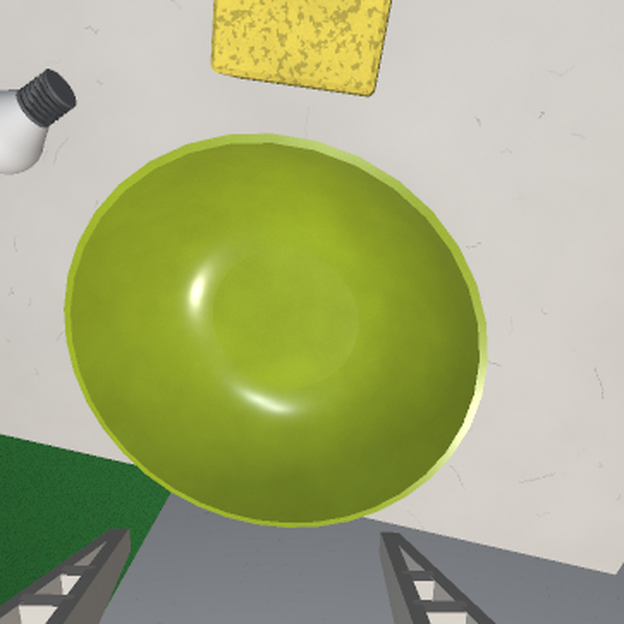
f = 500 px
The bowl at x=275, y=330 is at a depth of 259 millimetres.
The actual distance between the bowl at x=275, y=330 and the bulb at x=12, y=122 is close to 146 millimetres.
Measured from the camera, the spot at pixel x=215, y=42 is 192 millimetres away.
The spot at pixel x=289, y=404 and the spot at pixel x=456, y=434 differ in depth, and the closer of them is the spot at pixel x=456, y=434.
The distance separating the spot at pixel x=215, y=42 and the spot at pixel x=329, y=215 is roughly 78 millimetres.
